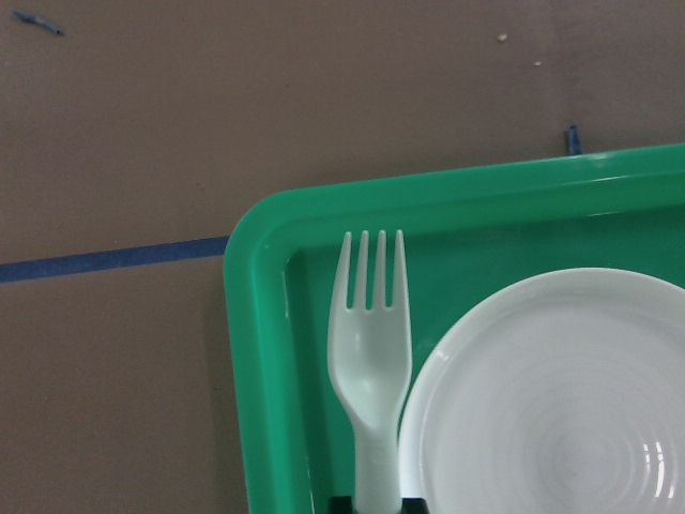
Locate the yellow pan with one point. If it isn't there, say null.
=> null
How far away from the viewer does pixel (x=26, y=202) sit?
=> About 26.0 cm
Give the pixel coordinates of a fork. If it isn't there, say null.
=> (x=370, y=342)
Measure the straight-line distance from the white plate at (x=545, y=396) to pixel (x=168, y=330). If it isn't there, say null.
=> About 19.0 cm
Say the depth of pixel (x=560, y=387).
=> About 24.1 cm
